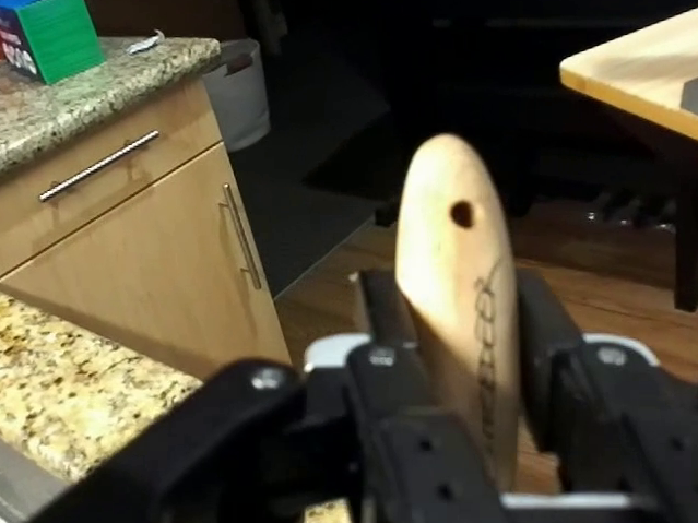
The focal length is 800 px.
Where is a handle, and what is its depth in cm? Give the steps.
Position in the image: (71, 182)
Opposite edges: (38, 200), (159, 131)
Size in pixels = √((159 - 38)² + (200 - 131)²) = 139 px
Actual size ≈ 20.0 cm
Depth = focal length · actual size / size in pixels = 800 · 20.0 / 139 = 115.1 cm
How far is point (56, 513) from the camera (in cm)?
9.3
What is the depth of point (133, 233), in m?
1.168
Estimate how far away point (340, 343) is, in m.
0.139
